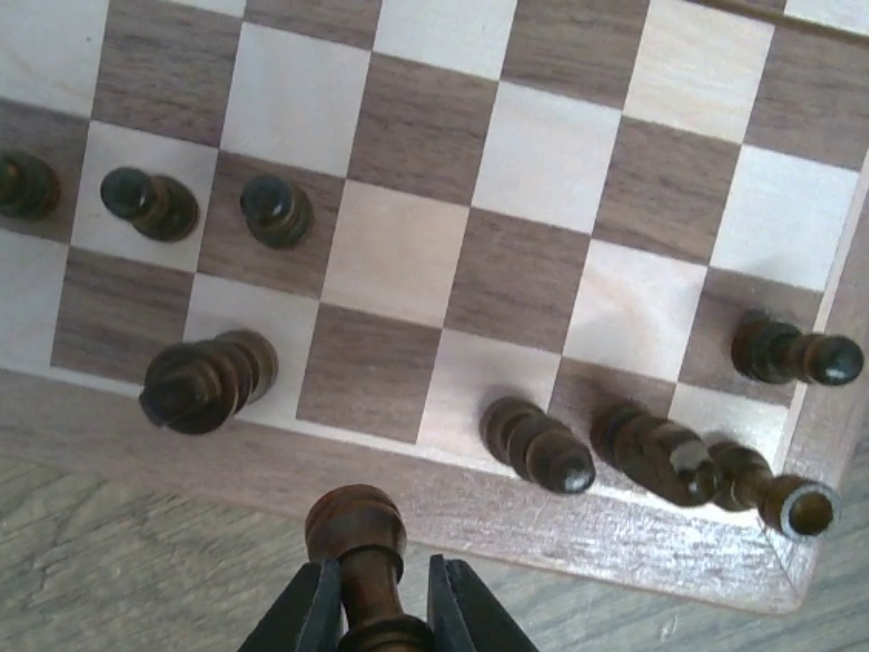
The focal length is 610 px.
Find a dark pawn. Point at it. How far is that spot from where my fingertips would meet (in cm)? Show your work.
Where the fingertips would meet: at (386, 595), depth: about 9.5 cm
Dark pawn: at (157, 207), depth: about 12.3 cm
Forward = object depth - fingertip depth = 12.3 - 9.5 = 2.8 cm
Right of the fingertips: about -4.7 cm
Down from the fingertips: about -6.9 cm
Total distance = sqrt(forward^2 + right^2 + down^2) = sqrt(2.8^2 + (-4.7)^2 + (-6.9)^2) = 8.8 cm
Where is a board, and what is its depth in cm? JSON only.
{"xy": [558, 191], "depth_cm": 14.5}
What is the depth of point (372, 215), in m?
0.145
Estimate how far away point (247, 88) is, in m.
0.141
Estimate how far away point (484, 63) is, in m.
0.141
